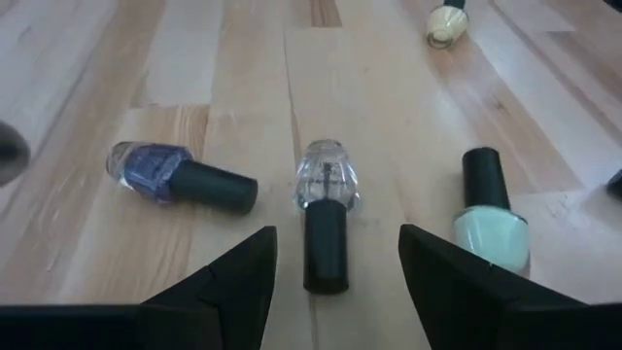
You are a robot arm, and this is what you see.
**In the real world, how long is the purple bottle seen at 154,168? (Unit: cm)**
6.5 cm.

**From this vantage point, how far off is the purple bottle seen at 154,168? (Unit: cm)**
12.8 cm.

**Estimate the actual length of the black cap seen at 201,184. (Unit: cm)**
3.5 cm.

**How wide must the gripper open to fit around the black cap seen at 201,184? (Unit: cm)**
1.5 cm.

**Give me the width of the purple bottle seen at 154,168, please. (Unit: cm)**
2.2 cm.

